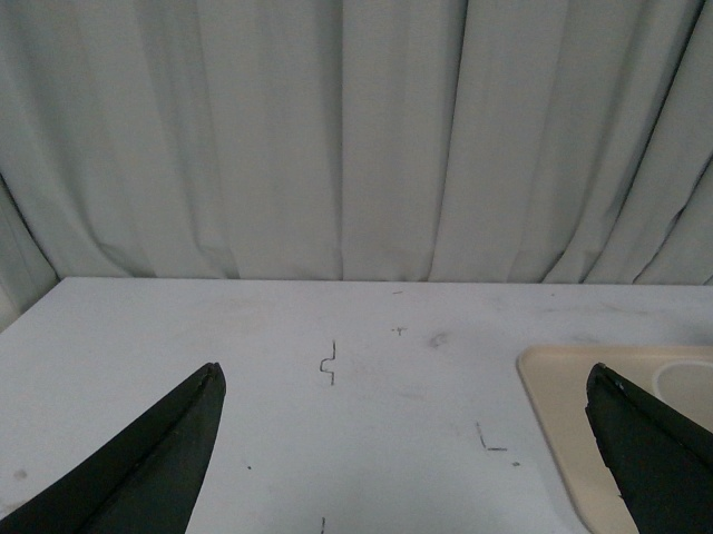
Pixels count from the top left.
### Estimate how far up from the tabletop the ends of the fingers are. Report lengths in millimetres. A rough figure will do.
261

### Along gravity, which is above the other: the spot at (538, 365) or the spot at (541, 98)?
spot at (541, 98)

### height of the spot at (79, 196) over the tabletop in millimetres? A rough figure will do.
134

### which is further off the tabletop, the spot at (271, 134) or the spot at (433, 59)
spot at (433, 59)

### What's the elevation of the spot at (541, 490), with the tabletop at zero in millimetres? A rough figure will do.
0

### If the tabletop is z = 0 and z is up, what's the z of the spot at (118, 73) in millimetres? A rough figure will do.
276

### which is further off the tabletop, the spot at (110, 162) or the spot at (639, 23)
spot at (639, 23)

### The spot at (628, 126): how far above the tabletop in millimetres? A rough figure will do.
225

